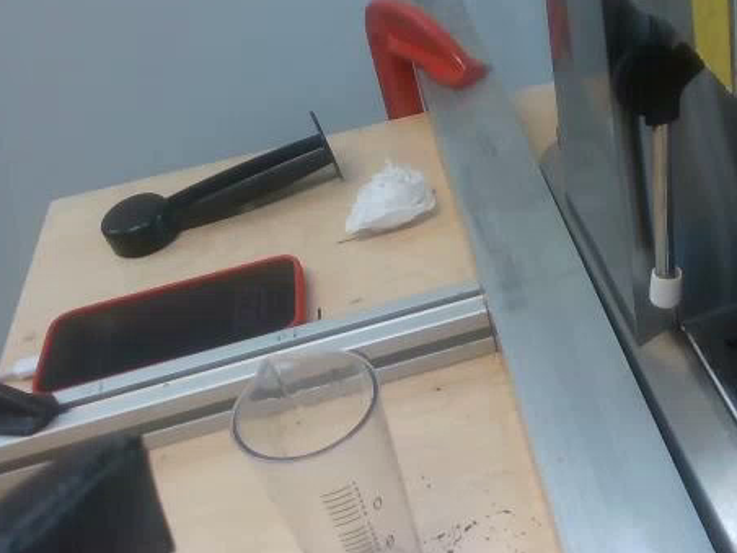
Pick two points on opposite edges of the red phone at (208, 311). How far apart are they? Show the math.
Actual size ≈ 14.7 cm
Edges: (40, 356), (305, 286)
Size in pixels = √((305 - 40)² + (356 - 286)²) = 274 px
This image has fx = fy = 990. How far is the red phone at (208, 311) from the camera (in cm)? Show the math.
Depth = focal length · actual size / size in pixels = 990 · 14.7 / 274 = 53.1 cm
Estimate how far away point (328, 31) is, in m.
1.02
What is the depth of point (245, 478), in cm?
47.6
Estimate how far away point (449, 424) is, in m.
0.48
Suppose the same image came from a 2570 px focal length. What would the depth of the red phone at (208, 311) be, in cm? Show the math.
Depth = focal length · actual size / size in pixels = 2570 · 14.7 / 274 = 137.9 cm
